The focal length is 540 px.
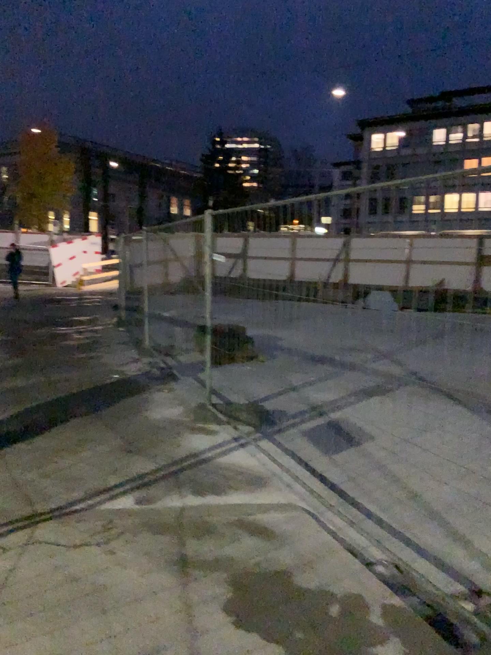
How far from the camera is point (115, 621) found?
224 centimetres

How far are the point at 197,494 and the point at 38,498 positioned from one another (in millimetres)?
1008

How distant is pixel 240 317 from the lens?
4379mm

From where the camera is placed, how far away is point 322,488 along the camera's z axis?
3.67m

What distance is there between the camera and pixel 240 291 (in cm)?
443

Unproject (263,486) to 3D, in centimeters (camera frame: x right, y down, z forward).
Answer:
(13, 113, 370)

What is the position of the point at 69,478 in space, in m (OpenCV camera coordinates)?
(-1.23, 1.10, 3.80)

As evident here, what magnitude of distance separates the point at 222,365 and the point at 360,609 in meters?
2.63

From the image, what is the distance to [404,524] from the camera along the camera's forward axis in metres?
3.19

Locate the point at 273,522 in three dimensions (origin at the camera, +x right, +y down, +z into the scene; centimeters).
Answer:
(17, 118, 319)

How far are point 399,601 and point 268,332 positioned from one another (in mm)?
1953

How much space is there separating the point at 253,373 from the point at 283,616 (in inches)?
80.9

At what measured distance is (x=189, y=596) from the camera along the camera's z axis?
7.97 feet

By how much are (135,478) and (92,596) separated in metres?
1.42

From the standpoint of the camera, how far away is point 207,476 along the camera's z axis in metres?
3.88

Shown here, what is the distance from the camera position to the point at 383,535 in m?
3.05

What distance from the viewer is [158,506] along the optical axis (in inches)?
133
